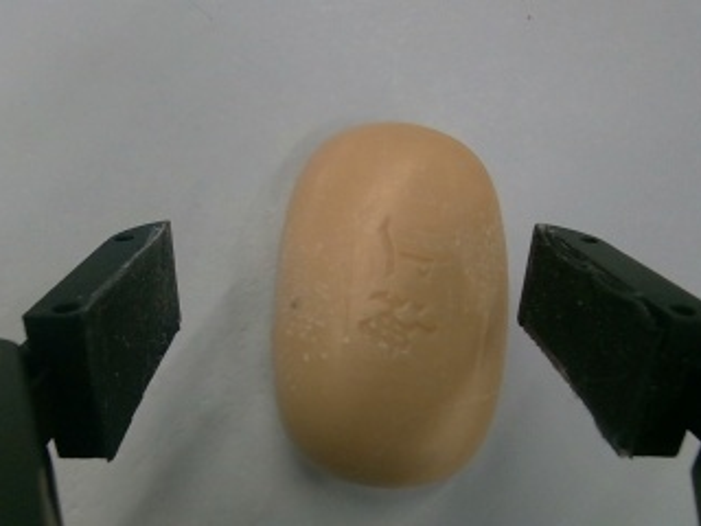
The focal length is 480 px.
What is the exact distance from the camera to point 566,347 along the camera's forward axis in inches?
3.68

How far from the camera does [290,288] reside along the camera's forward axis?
115 millimetres

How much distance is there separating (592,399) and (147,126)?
0.444ft

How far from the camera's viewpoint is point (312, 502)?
0.405ft

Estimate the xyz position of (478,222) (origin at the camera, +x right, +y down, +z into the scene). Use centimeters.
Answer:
(3.1, -1.0, 11.8)

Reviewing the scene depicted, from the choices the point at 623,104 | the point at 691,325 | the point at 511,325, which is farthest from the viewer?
the point at 623,104

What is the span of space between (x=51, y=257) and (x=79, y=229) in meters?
0.01

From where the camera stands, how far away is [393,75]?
15.4cm

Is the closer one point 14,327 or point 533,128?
point 14,327

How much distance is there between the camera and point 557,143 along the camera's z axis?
155 millimetres

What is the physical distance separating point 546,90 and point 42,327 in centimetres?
15.7

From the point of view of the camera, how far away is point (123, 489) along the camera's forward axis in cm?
11.9

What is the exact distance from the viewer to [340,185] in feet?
0.40

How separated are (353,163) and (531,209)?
0.201ft

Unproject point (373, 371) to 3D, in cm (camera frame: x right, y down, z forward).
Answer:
(0.5, 2.4, 10.6)

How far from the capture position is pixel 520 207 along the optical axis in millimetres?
149

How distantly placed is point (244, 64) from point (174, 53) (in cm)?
2.3

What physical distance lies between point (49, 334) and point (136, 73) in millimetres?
107

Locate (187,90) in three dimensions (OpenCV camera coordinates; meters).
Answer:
(-0.051, -0.054, 0.145)

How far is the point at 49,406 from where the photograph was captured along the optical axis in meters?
0.07

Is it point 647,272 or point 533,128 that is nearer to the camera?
point 647,272

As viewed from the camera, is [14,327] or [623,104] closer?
[14,327]

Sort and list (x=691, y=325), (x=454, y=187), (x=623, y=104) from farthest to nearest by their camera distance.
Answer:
(x=623, y=104)
(x=454, y=187)
(x=691, y=325)
